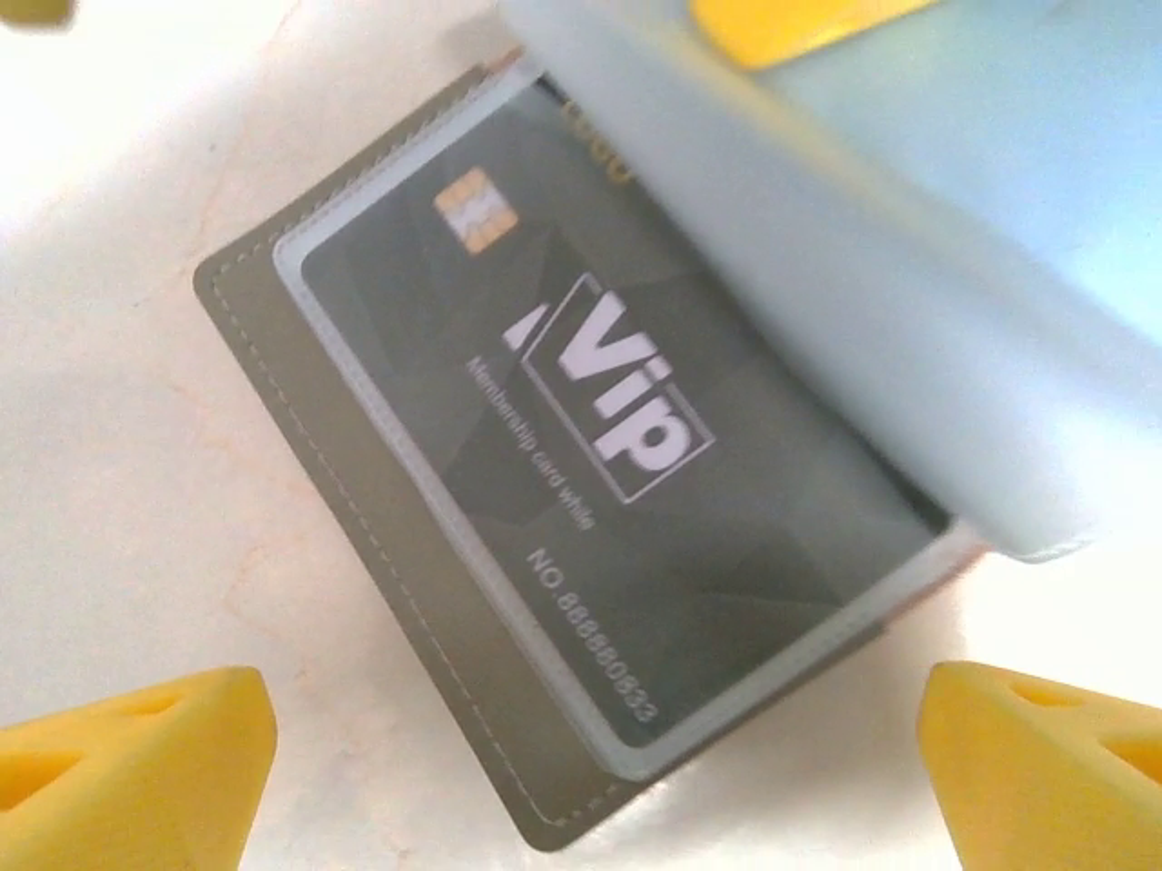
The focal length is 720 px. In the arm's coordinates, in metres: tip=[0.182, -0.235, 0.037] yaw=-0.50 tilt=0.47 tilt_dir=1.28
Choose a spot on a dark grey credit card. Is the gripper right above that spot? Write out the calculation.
Dark grey credit card: at (676, 527)
Spot straight below the gripper: (602, 671)
Offset right in the image ≈ 0.011 m
Offset up in the image ≈ 0.022 m
Image right, in the arm's axes = (cos(yaw), sin(yaw)) = (cos(-0.50), sin(-0.50)) = (0.878, -0.479)
Image up, in the arm's axes = (-sin(yaw), cos(yaw)) = (0.479, 0.878)
Move = offset right × image right + offset up × image up = 0.011 × (0.878, -0.479) + 0.022 × (0.479, 0.878) = (0.020, 0.014) m
New position = tip + move = (0.182, -0.235) + (0.020, 0.014) = (0.202, -0.221) m
Distance to move = √(0.020² + 0.014²) = 0.024 m
Lined up (within 0.02 m)? 0.024 ≥ 0.02, so no
